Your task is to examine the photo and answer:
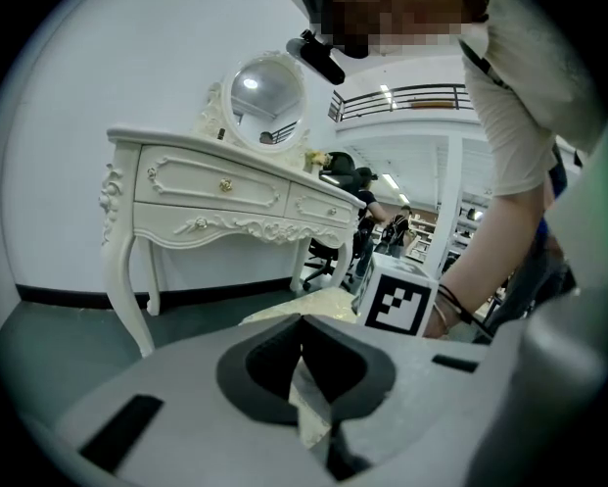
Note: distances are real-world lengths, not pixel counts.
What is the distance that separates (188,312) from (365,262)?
1.758 meters

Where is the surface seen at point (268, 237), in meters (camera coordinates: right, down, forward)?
(-0.111, -0.018, 0.455)

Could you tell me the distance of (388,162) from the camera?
140.20 inches

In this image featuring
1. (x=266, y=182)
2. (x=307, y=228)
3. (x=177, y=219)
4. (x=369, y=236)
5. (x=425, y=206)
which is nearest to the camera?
(x=177, y=219)

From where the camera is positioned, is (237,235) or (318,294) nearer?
(318,294)

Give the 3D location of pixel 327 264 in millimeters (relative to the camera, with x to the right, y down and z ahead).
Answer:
(236, 208, 1464)

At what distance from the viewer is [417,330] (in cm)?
10.2

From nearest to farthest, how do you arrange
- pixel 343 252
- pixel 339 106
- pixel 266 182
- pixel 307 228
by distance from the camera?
pixel 266 182, pixel 307 228, pixel 343 252, pixel 339 106

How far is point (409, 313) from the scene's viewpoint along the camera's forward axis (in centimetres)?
10.7

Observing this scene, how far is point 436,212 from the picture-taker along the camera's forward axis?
15.310ft

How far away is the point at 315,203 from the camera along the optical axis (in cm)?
53.6

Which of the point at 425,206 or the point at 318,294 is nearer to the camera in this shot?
the point at 318,294

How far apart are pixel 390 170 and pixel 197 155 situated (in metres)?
5.107

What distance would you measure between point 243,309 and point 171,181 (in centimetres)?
81.2

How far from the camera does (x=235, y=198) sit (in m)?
0.343

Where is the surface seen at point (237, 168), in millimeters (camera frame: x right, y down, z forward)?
(-163, -184, 317)

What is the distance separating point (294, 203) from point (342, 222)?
26.9 centimetres

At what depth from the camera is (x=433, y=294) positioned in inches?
4.04

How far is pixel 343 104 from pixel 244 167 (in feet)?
14.751

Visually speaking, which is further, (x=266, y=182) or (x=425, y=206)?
(x=425, y=206)

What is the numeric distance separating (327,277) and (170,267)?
1362 mm

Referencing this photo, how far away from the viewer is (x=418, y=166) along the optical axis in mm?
3011

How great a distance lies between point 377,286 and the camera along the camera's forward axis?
4.84 inches
